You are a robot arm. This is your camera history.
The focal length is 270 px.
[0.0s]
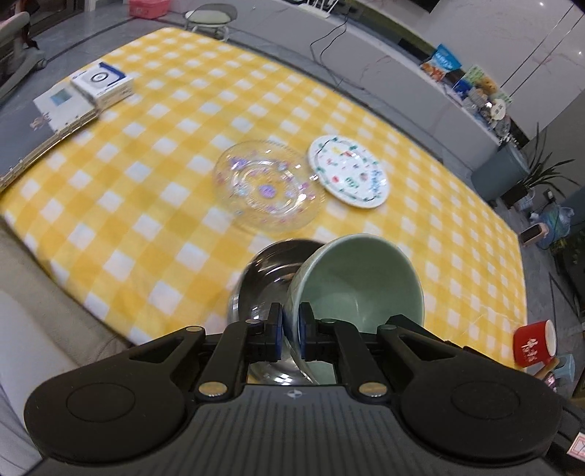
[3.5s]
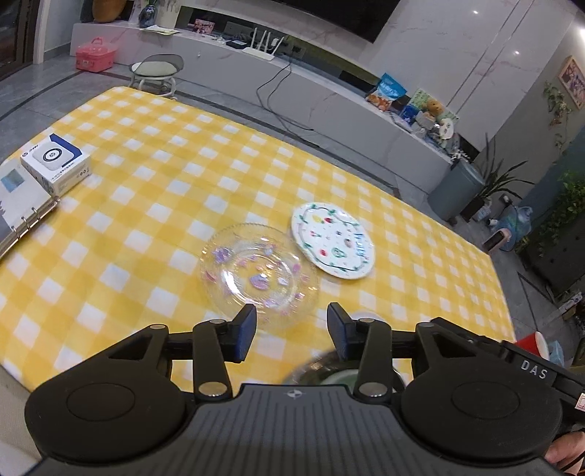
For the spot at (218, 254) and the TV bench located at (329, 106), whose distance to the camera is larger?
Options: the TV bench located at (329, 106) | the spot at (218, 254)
the TV bench located at (329, 106)
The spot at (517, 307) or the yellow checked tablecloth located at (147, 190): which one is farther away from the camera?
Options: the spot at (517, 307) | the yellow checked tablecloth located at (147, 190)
the spot at (517, 307)
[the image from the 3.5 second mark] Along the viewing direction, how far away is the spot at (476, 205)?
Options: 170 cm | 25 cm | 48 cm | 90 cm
170 cm
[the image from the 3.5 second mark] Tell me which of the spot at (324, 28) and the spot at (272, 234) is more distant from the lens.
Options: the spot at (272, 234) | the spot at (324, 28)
the spot at (324, 28)
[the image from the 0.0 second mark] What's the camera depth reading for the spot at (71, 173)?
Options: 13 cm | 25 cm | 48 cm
25 cm
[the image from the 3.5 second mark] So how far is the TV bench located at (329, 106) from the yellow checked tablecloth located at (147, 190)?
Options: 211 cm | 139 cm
139 cm
